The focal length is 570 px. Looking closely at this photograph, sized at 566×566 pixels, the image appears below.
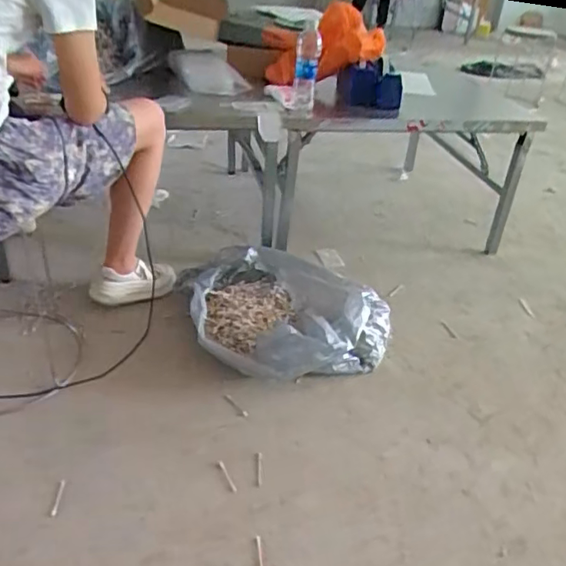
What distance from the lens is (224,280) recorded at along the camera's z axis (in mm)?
1547

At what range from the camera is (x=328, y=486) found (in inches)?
43.86

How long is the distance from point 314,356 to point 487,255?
86.7cm

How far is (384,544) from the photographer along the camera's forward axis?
1.000 metres

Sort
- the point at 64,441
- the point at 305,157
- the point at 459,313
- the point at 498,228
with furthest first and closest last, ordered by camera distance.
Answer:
the point at 305,157, the point at 498,228, the point at 459,313, the point at 64,441

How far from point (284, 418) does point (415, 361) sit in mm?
413

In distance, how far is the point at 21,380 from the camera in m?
1.267

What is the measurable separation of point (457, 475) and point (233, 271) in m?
0.743

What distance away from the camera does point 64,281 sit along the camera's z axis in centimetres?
156.6

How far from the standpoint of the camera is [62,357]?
1.356 metres

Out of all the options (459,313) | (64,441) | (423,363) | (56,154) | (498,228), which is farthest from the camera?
(498,228)

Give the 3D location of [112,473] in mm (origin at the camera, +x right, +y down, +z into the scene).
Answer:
(-328, 367, 1100)

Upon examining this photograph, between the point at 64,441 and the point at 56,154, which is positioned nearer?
the point at 56,154

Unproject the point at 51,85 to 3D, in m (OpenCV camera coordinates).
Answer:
(-0.569, -0.484, 1.400)

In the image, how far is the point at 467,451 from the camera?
4.037ft

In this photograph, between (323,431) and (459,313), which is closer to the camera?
(323,431)

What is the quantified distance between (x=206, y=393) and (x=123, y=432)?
196mm

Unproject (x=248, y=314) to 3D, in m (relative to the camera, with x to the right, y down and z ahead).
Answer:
(-0.085, 0.078, 1.392)

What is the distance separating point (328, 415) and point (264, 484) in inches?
9.29

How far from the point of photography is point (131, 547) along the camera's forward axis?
0.952 m

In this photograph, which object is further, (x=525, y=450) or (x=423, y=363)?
(x=423, y=363)

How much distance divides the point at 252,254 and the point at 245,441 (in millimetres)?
533

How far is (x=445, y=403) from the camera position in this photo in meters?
1.361
